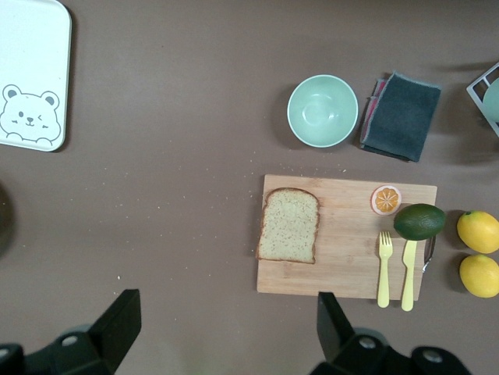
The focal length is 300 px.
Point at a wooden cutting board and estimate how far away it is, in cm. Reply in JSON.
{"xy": [345, 269], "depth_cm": 59.4}
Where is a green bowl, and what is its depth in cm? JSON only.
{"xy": [323, 105], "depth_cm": 54.0}
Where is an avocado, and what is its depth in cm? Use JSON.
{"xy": [418, 222], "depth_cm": 51.8}
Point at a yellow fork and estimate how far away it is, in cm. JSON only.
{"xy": [385, 240], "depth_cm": 57.4}
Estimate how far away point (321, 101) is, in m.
0.54
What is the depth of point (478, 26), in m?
0.53
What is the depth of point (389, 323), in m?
0.63
